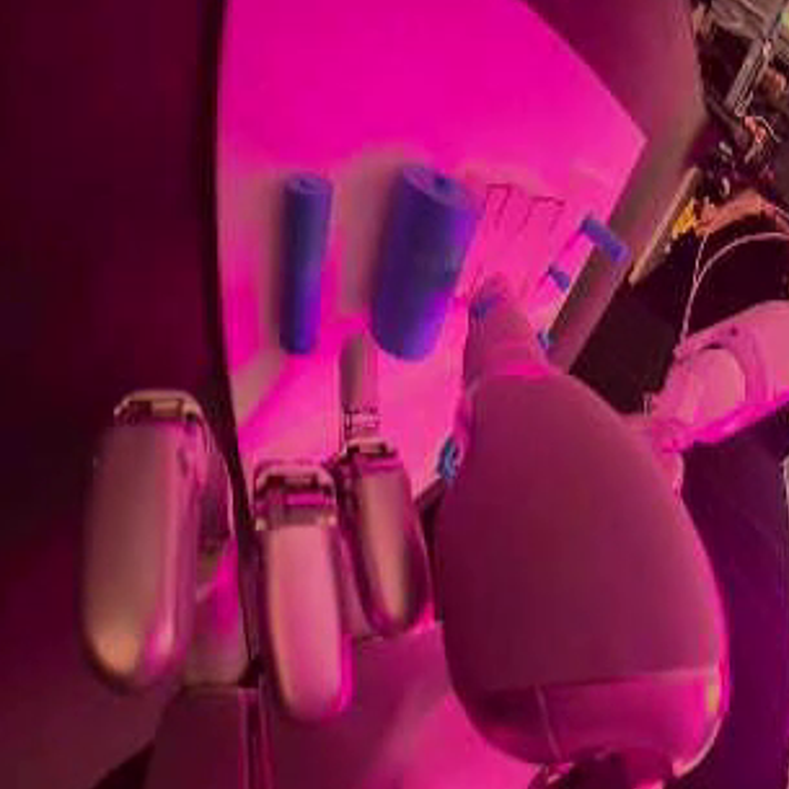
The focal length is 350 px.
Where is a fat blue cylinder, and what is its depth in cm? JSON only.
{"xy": [433, 218], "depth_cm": 11.1}
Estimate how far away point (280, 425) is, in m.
0.157
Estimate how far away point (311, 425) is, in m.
0.176
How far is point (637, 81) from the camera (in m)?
0.200
